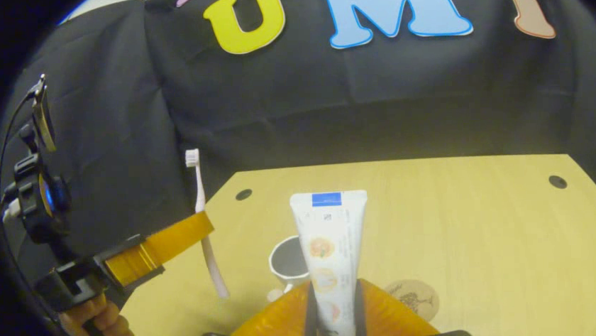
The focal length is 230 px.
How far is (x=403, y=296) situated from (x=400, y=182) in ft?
1.040

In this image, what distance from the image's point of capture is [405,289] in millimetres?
252

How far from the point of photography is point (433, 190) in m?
0.428

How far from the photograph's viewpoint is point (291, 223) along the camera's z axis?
484mm

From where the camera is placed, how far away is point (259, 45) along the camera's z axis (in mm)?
606

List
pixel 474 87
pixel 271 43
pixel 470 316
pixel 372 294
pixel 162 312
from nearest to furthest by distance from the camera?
pixel 372 294 → pixel 470 316 → pixel 162 312 → pixel 474 87 → pixel 271 43

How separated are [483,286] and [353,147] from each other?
1.719 ft

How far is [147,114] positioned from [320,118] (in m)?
0.707

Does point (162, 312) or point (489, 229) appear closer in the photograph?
point (489, 229)

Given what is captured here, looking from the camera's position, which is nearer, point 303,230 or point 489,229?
point 303,230

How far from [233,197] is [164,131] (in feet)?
1.629

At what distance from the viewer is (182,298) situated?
0.358 meters

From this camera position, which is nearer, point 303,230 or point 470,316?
point 303,230

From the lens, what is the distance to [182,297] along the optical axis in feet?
1.187

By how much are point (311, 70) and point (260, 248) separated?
0.524m

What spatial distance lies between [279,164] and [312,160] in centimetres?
12.8

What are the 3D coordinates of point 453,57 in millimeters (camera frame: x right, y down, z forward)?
(334, -301, 374)

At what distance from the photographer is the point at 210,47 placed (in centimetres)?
66.3

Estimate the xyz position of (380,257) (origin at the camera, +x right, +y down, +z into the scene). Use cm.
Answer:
(13.1, 16.3, 32.5)

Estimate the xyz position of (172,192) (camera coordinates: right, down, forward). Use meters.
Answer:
(-0.539, 0.104, 0.866)

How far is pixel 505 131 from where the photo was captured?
1.263ft

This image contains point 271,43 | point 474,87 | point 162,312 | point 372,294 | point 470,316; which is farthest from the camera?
point 271,43

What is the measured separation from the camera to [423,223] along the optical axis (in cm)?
35.9
